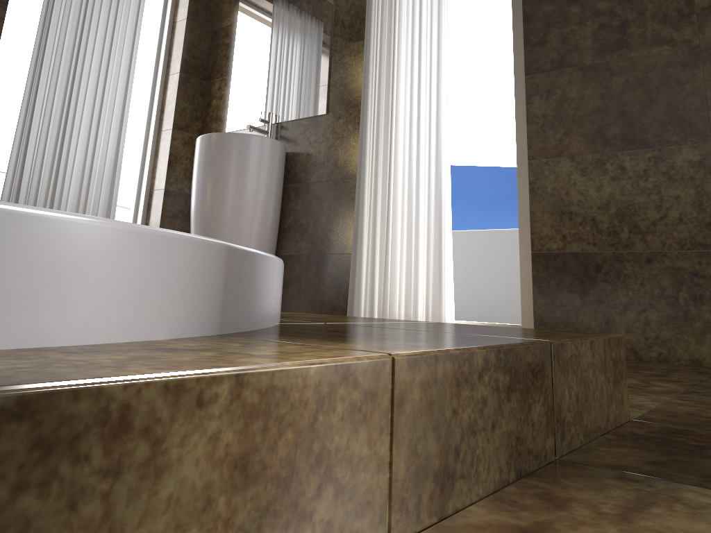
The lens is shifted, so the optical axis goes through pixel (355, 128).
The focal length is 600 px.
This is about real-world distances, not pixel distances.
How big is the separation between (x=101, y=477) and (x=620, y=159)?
2.20 meters

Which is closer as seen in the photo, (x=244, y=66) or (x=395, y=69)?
(x=395, y=69)

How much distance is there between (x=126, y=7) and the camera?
3.34 m

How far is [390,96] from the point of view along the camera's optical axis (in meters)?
2.84

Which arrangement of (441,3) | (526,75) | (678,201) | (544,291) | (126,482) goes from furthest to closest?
(441,3) > (526,75) > (544,291) > (678,201) > (126,482)

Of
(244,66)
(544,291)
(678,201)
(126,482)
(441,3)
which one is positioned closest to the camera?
(126,482)

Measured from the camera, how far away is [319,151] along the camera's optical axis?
3064 millimetres

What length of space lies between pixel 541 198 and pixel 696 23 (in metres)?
0.83

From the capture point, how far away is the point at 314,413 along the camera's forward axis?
36 centimetres

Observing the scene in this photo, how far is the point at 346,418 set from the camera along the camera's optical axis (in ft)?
1.27

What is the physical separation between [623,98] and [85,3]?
8.64ft

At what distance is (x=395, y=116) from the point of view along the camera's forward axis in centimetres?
277

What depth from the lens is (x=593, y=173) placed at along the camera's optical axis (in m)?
2.22

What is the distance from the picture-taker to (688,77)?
2.10 meters

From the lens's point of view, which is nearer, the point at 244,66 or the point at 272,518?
the point at 272,518

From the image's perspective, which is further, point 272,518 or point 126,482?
point 272,518

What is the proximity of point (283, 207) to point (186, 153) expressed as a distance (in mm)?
839

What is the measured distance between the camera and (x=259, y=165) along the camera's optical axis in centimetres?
289

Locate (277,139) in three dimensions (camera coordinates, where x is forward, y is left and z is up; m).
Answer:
(3.27, 0.43, -0.06)

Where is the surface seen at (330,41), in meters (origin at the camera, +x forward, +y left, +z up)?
(3.19, 0.13, 0.46)

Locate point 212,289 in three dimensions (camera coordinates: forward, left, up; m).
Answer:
(0.55, 0.13, -0.15)

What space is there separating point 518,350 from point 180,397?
1.39 feet

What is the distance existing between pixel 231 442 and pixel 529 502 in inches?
13.0
